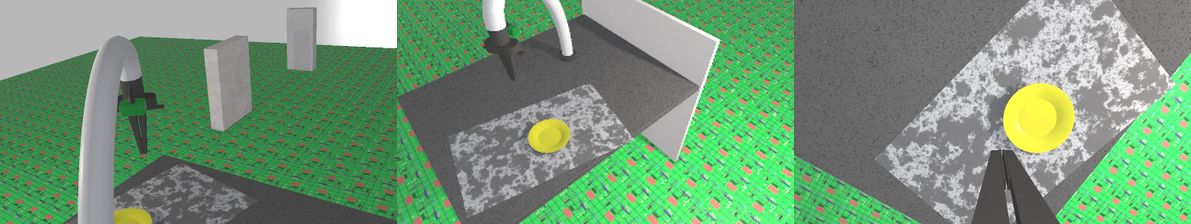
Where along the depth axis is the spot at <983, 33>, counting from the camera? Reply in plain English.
I'd say 354 mm.
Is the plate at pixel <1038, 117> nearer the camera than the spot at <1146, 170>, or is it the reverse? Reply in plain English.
That would be the plate at pixel <1038, 117>.
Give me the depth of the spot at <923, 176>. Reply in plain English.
408 mm, roughly.
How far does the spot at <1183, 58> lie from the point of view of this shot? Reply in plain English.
Close to 370 mm.
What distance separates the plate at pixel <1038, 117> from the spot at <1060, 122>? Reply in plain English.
Around 48 mm, point to point.
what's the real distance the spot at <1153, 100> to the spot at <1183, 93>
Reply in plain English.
Around 967 mm.
